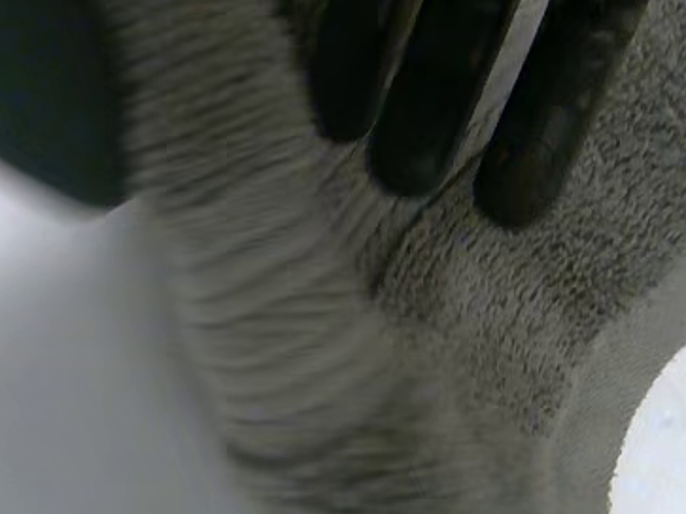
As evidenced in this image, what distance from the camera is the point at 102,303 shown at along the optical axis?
0.156 m

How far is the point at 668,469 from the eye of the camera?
0.640ft

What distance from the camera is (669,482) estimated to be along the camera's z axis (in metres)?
0.194

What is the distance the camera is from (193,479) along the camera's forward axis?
15.2 centimetres

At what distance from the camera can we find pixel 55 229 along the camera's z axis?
0.157 metres

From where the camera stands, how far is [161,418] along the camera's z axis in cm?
15.3
